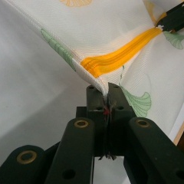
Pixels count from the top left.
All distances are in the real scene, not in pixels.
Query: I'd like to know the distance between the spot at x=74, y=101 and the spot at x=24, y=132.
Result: 4.5 cm
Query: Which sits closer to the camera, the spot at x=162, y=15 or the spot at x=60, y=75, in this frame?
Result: the spot at x=60, y=75
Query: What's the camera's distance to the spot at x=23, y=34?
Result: 13.1 cm
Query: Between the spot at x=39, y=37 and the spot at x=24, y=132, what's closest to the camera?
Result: the spot at x=24, y=132
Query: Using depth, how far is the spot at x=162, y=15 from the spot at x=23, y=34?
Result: 21.2 cm
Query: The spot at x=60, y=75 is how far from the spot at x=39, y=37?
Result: 3.7 cm
